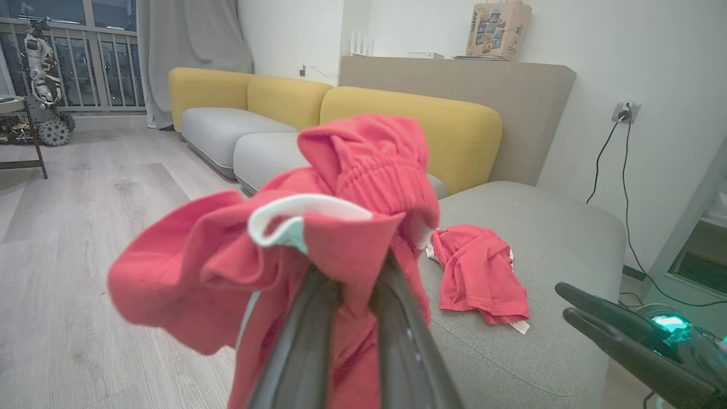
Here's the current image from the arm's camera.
Prompt: Tell me how far into the scene the point at [641, 264] sits, measured from the camera.
Response: ~4.0 ft.

Prompt: Tell me how far into the scene the point at [619, 63] sits, measured from the camera.
Response: ~3.8 ft.

Prompt: Tell me how far into the scene the point at [79, 144] sits, measured from the camera.
Response: ~7.1 ft.

